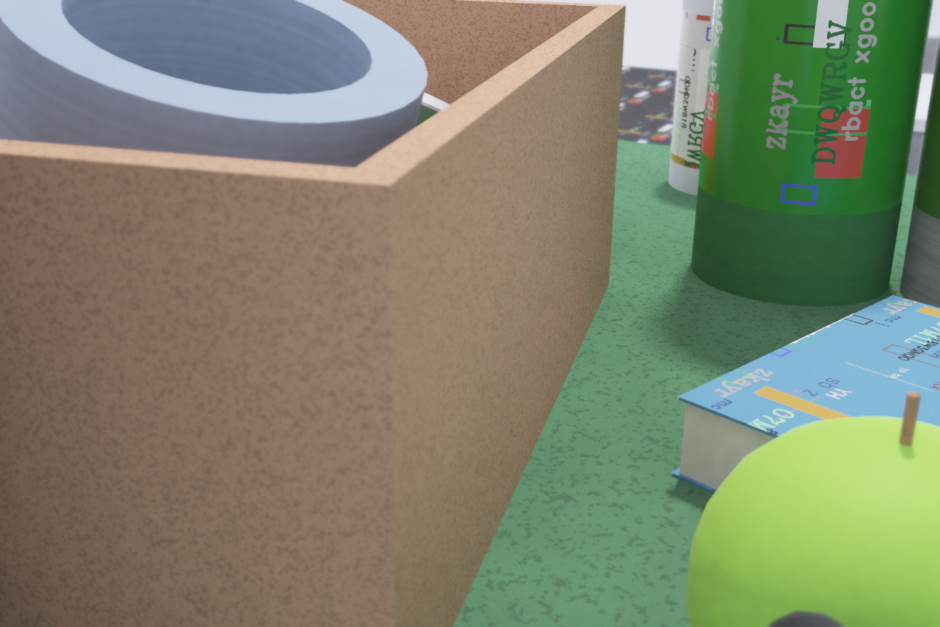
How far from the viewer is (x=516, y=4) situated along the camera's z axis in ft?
1.528

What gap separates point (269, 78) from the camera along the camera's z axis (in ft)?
1.086

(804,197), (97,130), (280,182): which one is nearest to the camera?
(280,182)

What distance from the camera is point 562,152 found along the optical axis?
14.00 inches

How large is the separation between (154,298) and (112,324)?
0.011 metres

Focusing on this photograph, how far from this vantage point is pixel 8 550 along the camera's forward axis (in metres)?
0.245

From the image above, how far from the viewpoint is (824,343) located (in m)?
0.377

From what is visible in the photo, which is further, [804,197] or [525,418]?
[804,197]

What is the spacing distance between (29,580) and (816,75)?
0.344 meters

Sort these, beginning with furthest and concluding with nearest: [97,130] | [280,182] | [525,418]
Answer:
[525,418]
[97,130]
[280,182]

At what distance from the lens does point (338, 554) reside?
0.730 ft

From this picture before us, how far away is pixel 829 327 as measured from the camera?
0.392 m

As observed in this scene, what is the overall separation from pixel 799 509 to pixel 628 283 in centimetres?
30.4

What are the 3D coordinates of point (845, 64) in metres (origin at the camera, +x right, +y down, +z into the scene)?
(0.147, -0.097, 0.449)

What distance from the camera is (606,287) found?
1.645 ft

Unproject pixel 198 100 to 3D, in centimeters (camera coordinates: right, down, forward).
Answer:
(-5.8, -4.6, 24.7)

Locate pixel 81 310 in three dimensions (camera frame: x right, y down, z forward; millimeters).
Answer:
(-74, 0, 218)

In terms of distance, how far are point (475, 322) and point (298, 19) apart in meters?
0.112

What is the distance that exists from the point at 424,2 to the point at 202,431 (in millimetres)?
298

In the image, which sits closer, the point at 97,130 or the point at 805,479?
the point at 805,479

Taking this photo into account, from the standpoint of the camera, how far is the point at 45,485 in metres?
0.236

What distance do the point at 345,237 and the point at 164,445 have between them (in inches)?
2.37
